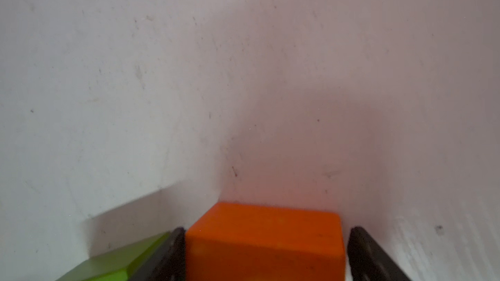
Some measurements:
The gripper tips — how far from the chunky orange wooden brick at (262, 245), in inches? Answer: About 0.6 inches.
